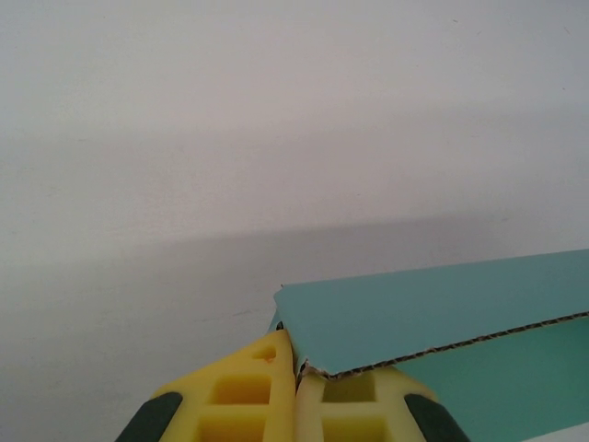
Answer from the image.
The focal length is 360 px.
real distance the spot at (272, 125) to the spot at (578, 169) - 26 centimeters
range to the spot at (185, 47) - 27 centimeters
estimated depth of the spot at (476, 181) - 27 centimeters
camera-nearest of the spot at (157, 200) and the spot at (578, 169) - The spot at (157, 200)
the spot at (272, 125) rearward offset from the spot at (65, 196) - 5 centimeters
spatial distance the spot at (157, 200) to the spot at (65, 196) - 5 centimeters
